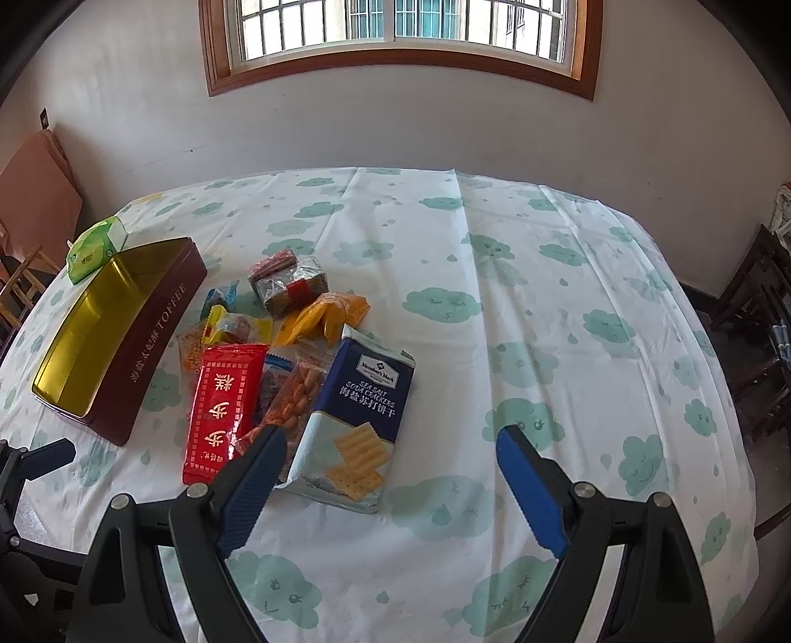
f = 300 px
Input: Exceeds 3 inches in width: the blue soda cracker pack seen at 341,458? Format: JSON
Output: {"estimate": false}
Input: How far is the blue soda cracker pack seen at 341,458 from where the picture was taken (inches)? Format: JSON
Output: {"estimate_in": 6.5}
